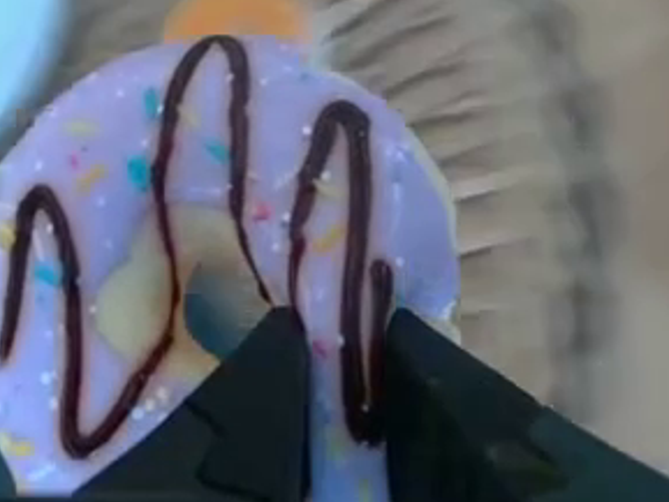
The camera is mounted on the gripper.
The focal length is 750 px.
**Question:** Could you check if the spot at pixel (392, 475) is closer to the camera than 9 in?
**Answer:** Yes.

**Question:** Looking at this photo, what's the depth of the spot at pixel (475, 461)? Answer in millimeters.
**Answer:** 69 mm.

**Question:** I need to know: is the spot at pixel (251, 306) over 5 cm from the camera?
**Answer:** Yes.

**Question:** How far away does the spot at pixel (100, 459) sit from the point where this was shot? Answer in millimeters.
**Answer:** 106 mm.

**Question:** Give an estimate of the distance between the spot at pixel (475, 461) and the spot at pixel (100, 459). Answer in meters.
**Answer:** 0.060 m.

